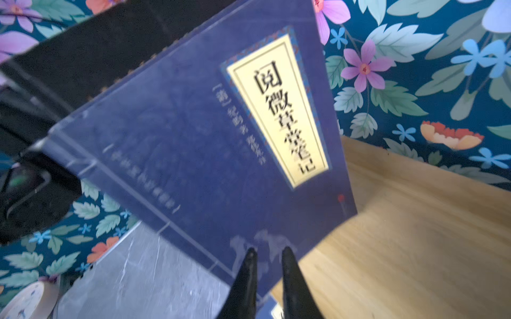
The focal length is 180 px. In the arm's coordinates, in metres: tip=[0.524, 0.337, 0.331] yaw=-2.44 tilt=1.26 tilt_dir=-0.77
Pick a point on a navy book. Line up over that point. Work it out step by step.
Navy book: at (208, 141)
Going straight down, the gripper lands at: (297, 293)
Error right in the picture ≈ -0.021 m
Error up in the picture ≈ 0.045 m
Picture right, in the arm's axes = (cos(yaw), sin(yaw)) = (cos(-2.44), sin(-2.44)) = (-0.764, -0.645)
Picture up, in the arm's axes = (-sin(yaw), cos(yaw)) = (0.645, -0.764)
Move = error right × picture right + error up × picture up = -0.021 × (-0.764, -0.645) + 0.045 × (0.645, -0.764) = (0.045, -0.021) m
Goal = tip + move = (0.524, 0.337) + (0.045, -0.021) = (0.569, 0.316) m
Distance to move = √(0.045² + (-0.021)²) = 0.050 m
Already lined up (within 0.02 m)? 0.050 ≥ 0.02, so no
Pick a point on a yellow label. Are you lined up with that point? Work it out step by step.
Yellow label: at (265, 74)
Going straight down, the gripper lands at: (297, 293)
Error right in the picture ≈ 0.017 m (measured in the arm's xy plane; from this camera angle, the point appears left of the landing spot)
Error up in the picture ≈ 0.062 m
Picture right, in the arm's axes = (cos(yaw), sin(yaw)) = (cos(-2.44), sin(-2.44)) = (-0.764, -0.645)
Picture up, in the arm's axes = (-sin(yaw), cos(yaw)) = (0.645, -0.764)
Move = error right × picture right + error up × picture up = 0.017 × (-0.764, -0.645) + 0.062 × (0.645, -0.764) = (0.027, -0.058) m
Goal = tip + move = (0.524, 0.337) + (0.027, -0.058) = (0.551, 0.279) m
Distance to move = √(0.027² + (-0.058)²) = 0.064 m
Lined up (within 0.02 m)? 0.064 ≥ 0.02, so no
